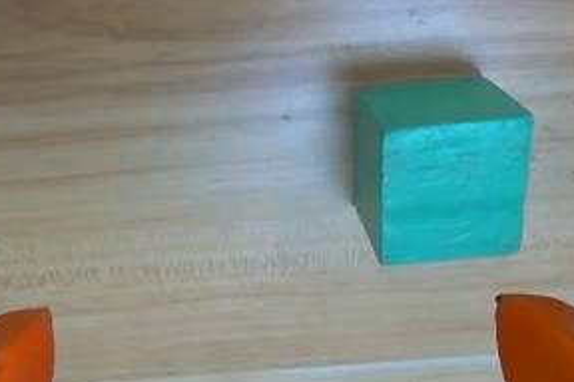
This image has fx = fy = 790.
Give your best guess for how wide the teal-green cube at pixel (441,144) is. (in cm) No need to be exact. Approximately 5 cm
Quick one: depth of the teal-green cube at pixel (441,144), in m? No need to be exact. Approximately 0.20 m
